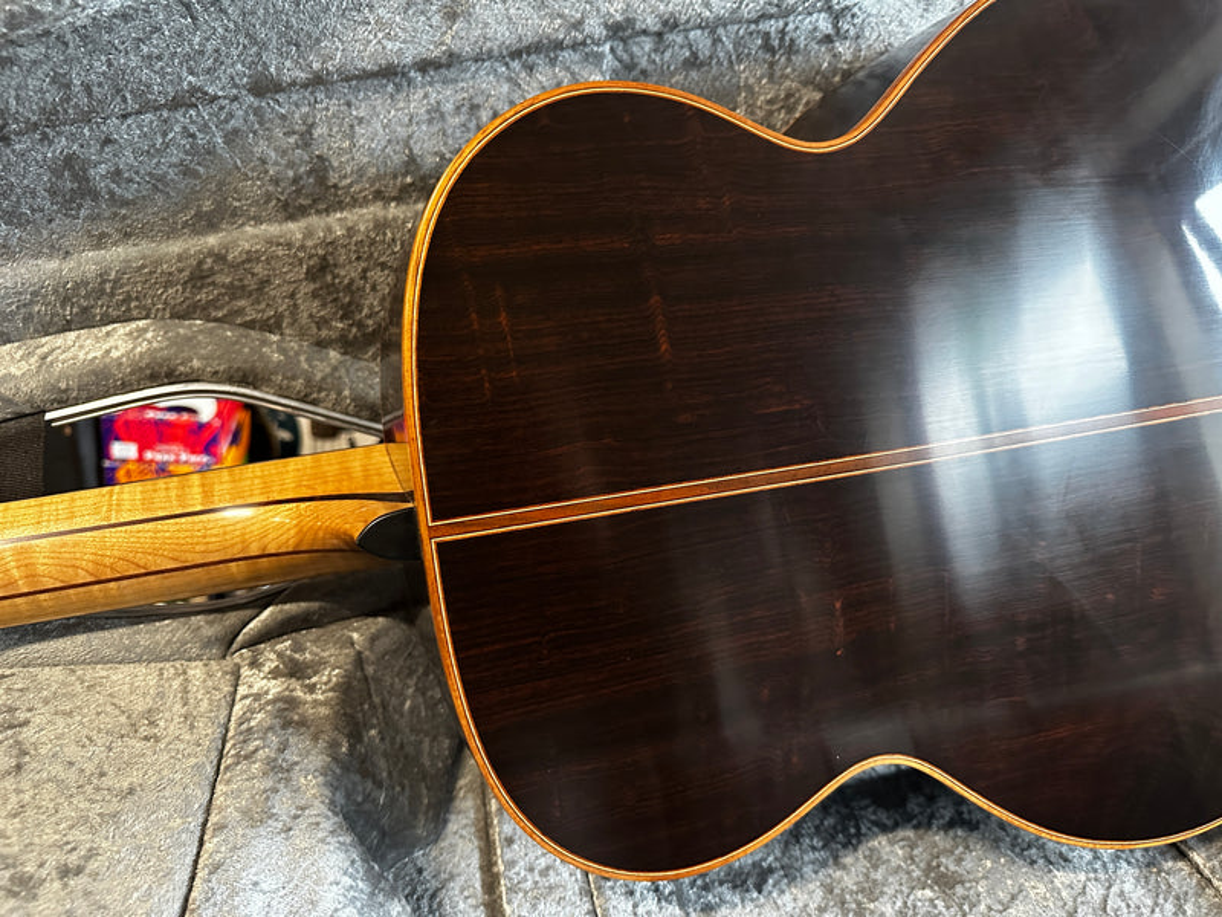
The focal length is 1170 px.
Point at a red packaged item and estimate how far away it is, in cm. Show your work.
Position in the image: (173, 439)
Edges: (103, 451), (249, 425)
Size in pixels = √((249 − 103)² + (451 − 425)²) = 148 px
Physical size ≈ 7.2 cm
Distance = focal length × physical size ÷ size in pixels = 1170 × 7.2 ÷ 148 = 56.9 cm
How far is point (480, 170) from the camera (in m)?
0.46
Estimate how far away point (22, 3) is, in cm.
47.6
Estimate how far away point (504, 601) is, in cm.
46.4
